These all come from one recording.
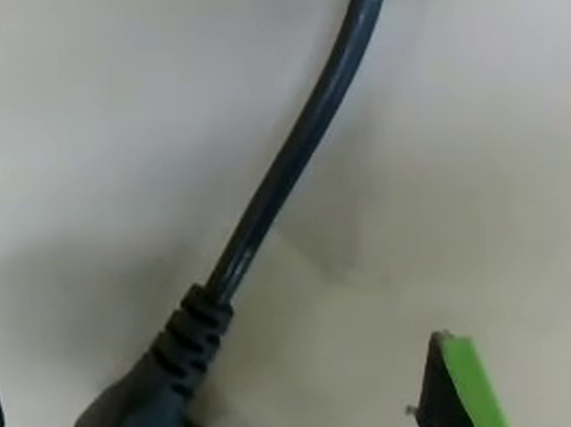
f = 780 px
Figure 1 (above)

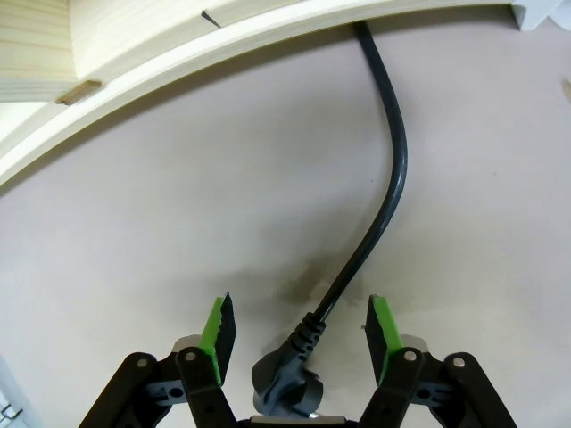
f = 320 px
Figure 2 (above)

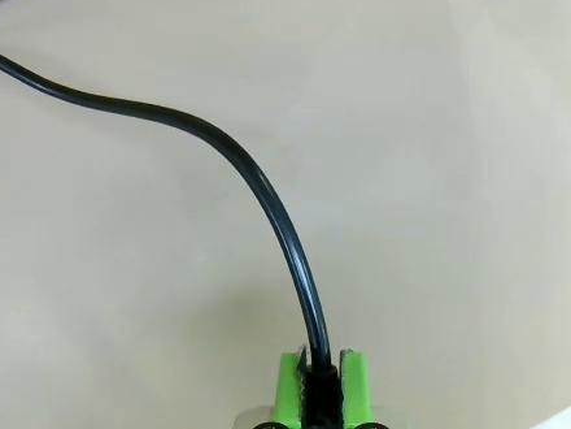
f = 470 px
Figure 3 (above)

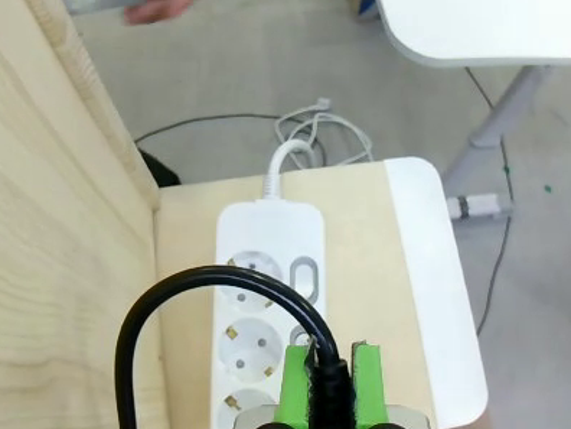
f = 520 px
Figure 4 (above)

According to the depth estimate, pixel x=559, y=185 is 1.42m from the camera.
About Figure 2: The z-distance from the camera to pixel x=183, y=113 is 0.16m.
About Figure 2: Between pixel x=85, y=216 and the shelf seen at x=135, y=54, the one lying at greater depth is pixel x=85, y=216.
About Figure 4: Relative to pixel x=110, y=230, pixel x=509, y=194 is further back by 1.15m.
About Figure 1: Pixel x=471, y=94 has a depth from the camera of 0.17m.
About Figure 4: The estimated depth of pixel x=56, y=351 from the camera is 0.16m.
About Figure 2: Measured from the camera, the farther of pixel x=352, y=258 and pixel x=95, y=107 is pixel x=352, y=258.
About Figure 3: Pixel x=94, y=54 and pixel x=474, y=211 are 0.26m apart.
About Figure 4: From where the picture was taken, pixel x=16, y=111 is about 0.15m away.
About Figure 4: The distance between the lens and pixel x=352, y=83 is 1.50m.
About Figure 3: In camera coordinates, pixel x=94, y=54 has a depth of 0.25m.
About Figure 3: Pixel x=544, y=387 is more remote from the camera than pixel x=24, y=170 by 0.06m.
